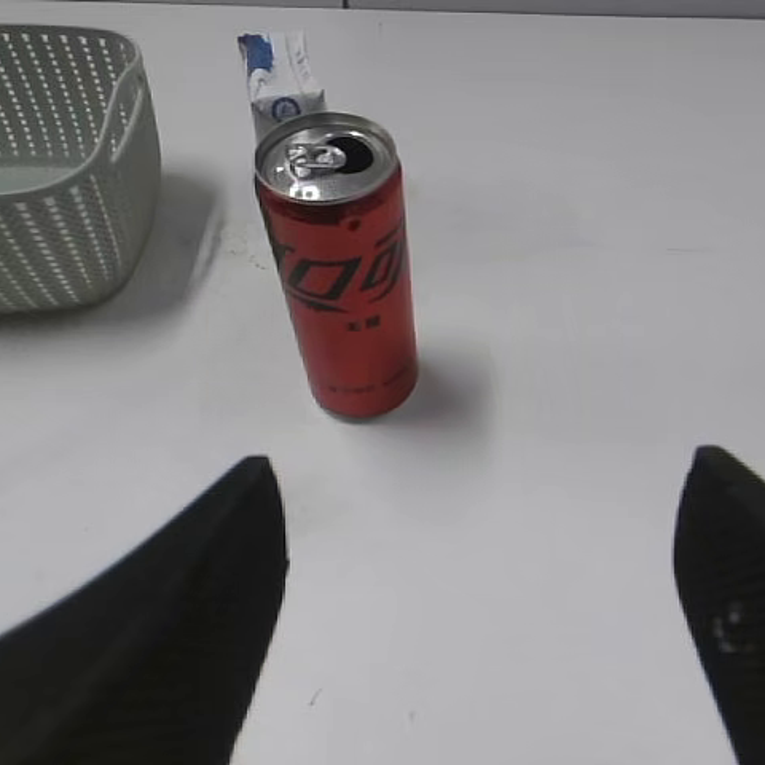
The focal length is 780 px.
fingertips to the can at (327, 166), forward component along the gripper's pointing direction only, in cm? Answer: 19.1cm
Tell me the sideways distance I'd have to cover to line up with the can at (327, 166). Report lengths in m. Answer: 0.054m left
